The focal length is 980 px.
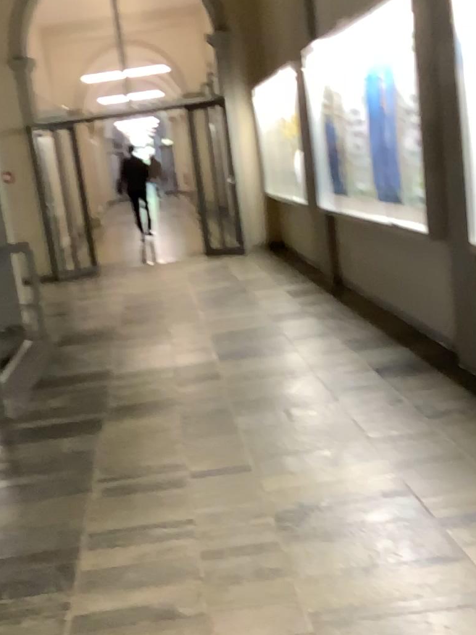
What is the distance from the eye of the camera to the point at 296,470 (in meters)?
4.35

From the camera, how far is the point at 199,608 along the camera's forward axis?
3110 mm

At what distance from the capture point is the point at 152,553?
3.62 metres

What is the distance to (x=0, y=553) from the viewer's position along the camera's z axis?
12.4 ft

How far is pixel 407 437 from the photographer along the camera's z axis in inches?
183

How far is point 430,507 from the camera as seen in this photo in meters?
3.74

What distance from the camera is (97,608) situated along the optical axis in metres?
3.19
